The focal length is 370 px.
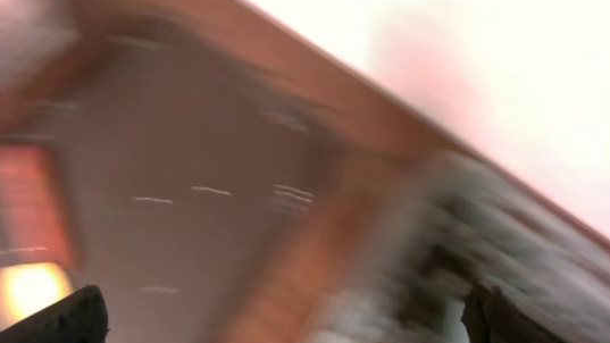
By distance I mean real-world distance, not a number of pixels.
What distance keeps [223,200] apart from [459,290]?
0.882ft

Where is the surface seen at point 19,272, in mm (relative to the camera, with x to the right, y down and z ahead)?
(-261, 92, 314)

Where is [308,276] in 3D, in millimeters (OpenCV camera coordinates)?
(3, 109, 381)

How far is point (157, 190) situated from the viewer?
371 millimetres

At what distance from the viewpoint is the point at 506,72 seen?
37.9 centimetres

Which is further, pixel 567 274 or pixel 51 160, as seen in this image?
pixel 567 274

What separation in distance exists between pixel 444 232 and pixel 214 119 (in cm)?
29.0

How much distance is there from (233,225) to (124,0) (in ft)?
1.02

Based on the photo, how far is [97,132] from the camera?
376 mm

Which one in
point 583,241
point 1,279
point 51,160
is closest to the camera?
point 1,279

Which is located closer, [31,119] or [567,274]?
[31,119]

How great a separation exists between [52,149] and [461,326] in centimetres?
45.9

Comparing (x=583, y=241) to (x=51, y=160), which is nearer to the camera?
(x=51, y=160)

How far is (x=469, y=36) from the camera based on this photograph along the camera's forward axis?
370 mm

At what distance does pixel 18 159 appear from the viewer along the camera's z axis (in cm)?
34.7

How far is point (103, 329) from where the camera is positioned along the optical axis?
0.09 metres

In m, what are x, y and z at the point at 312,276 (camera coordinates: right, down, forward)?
(0.008, 0.109, 0.382)

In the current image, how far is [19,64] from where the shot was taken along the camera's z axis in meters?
0.38

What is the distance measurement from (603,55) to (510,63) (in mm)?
68

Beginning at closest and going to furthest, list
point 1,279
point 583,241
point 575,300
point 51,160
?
point 1,279 → point 51,160 → point 575,300 → point 583,241

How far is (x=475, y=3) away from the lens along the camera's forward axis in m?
0.34

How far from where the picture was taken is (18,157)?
1.142ft

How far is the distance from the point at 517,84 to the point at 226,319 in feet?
1.21
